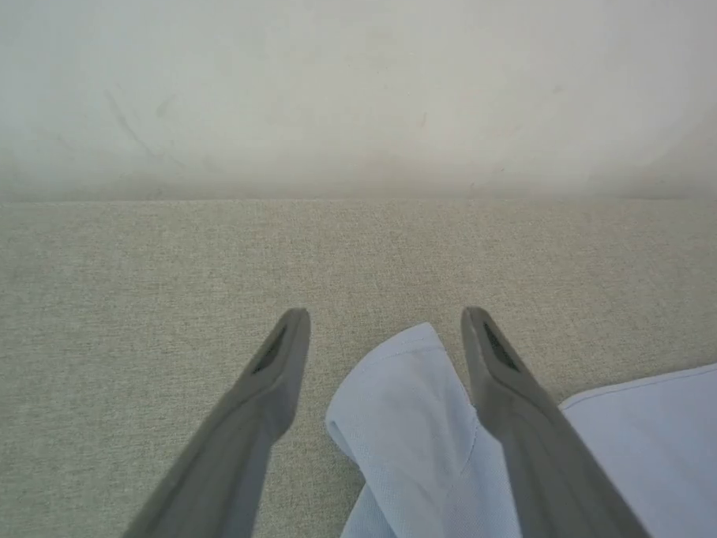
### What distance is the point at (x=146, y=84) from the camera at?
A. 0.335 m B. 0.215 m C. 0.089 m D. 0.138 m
A

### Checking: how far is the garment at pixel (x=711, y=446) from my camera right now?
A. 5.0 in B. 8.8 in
B

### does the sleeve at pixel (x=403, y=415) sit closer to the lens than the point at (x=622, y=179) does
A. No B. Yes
B

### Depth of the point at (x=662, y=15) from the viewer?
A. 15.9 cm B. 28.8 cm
B

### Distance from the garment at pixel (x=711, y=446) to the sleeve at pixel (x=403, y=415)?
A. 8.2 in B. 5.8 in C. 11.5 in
A

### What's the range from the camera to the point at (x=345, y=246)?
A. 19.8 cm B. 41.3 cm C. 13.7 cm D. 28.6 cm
D

